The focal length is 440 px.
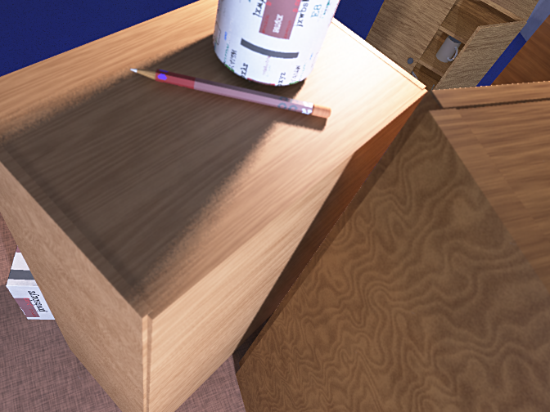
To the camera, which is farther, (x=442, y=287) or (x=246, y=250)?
(x=246, y=250)

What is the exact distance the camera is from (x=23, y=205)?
24.4cm

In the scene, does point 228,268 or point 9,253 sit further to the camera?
point 9,253

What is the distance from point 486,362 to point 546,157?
10.2 cm

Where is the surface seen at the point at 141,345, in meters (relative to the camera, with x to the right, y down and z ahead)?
(-0.071, 0.074, 0.233)

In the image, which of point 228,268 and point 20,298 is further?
point 20,298

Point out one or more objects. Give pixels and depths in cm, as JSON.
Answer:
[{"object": "pencil", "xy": [236, 91], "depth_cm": 28.0}]

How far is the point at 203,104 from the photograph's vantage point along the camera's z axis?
0.905ft

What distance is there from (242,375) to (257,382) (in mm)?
70

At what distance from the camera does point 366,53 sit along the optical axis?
346mm

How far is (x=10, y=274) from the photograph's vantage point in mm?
544

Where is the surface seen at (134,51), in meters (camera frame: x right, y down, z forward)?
(-0.091, -0.101, 0.287)

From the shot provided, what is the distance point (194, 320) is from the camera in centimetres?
26.9

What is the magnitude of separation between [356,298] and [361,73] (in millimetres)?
164

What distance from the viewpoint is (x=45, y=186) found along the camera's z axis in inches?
8.64

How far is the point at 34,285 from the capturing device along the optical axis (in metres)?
0.543

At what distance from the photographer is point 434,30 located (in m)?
1.940

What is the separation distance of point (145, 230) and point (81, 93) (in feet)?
0.326
